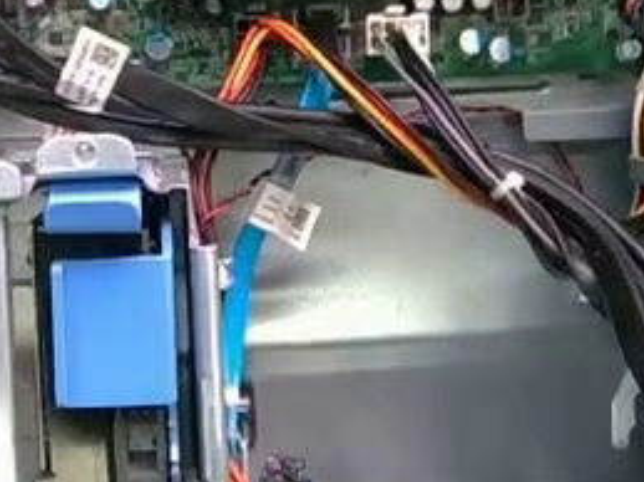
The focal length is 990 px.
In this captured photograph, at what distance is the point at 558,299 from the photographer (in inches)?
13.82

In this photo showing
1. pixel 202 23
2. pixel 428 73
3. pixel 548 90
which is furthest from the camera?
pixel 548 90

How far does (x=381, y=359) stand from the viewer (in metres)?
0.344

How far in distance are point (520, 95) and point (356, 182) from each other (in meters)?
0.060

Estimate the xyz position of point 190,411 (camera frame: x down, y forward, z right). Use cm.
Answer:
(3.2, 18.6, -2.5)

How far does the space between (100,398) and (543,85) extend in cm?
21.1

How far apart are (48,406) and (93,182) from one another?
41 millimetres

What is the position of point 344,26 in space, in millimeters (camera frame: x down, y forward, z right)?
(-66, 301, 7)

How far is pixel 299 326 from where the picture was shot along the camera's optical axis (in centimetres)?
33.8

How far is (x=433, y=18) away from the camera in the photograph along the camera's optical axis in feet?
1.024

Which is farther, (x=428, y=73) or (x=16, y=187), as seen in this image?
(x=428, y=73)

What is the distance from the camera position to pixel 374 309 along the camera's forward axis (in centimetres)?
34.1

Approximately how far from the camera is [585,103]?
335 millimetres

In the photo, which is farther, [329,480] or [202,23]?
[329,480]

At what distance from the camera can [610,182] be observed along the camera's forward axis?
1.117 feet

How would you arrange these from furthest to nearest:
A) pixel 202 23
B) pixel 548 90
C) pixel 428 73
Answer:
pixel 548 90 → pixel 202 23 → pixel 428 73

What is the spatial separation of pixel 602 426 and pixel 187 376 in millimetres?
214

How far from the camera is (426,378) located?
1.138 feet

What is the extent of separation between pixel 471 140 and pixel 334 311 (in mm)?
95

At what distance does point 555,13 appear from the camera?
32.1cm

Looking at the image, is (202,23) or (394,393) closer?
(202,23)

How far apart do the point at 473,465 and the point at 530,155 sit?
107 millimetres

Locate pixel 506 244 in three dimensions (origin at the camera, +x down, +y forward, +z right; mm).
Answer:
(0, 346, 61)
